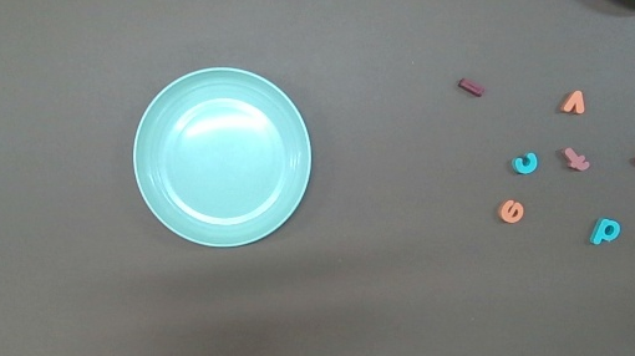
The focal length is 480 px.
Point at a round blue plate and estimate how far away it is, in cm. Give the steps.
Location: (223, 142)
Endpoints: (133, 157), (310, 157)
Apparent size = 310 - 133 = 177 px
Real size: about 19.7 cm
Depth = focal length * real size / apparent size = 480 * 19.7 / 177 = 53.4 cm
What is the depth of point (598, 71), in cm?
53.5
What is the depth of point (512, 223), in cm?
56.2
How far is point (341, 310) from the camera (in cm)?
58.2
